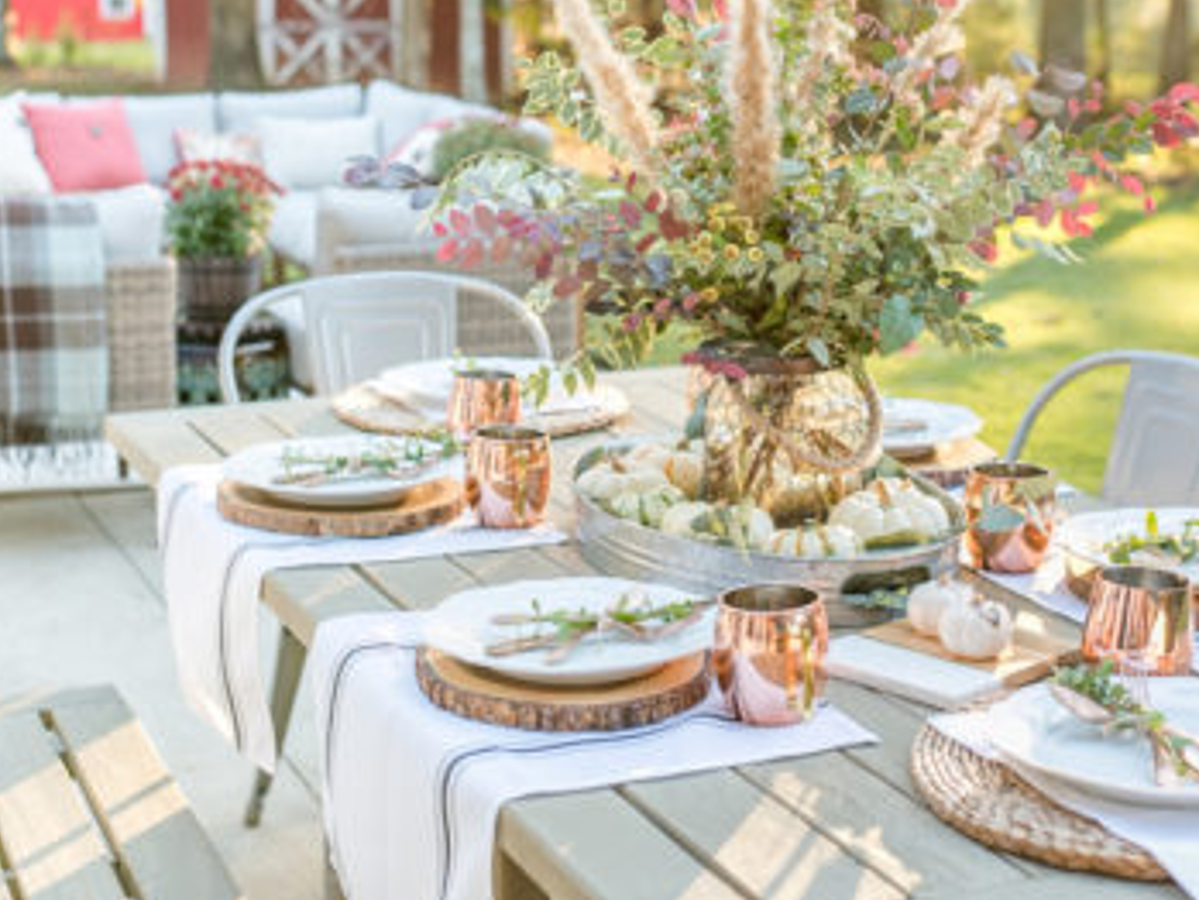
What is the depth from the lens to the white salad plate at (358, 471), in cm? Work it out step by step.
Opposite edges: (222, 479), (463, 465)
Actual size parallel to the image plane ≈ 31.1 cm
Apparent size = sqrt((463 - 222)^2 + (479 - 465)^2) = 241 px
Focal length ≈ 2120 px
Depth = focal length * actual size / apparent size = 2120 * 31.1 / 241 = 273.6 cm
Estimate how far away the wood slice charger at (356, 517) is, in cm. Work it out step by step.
Opposite edges: (218, 508), (463, 507)
Actual size parallel to the image plane ≈ 30.8 cm
Apparent size = sqrt((463 - 218)^2 + (508 - 507)^2) = 245 px
Depth = focal length * actual size / apparent size = 2120 * 30.8 / 245 = 266.5 cm
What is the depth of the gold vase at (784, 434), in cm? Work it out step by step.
Opposite edges: (687, 432), (882, 432)
Actual size parallel to the image plane ≈ 22.3 cm
Apparent size = 882 - 687 = 195 px
Depth = focal length * actual size / apparent size = 2120 * 22.3 / 195 = 242.4 cm
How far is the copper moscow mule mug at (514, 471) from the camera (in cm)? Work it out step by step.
Opposite edges: (509, 425), (509, 531)
Actual size parallel to the image plane ≈ 13.2 cm
Apparent size = 531 - 425 = 106 px
Depth = focal length * actual size / apparent size = 2120 * 13.2 / 106 = 264.0 cm
